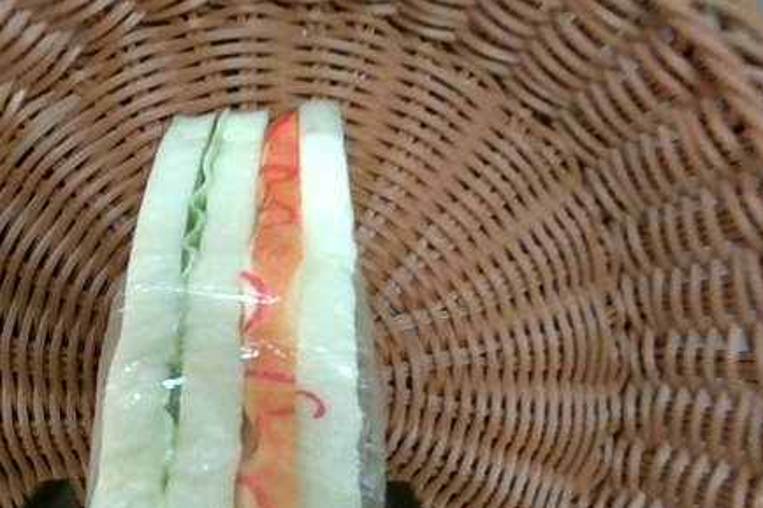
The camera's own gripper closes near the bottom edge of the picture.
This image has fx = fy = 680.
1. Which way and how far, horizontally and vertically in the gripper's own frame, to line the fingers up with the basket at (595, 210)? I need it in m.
Right by 0.110 m, up by 0.068 m
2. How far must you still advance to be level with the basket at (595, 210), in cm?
5.9 cm
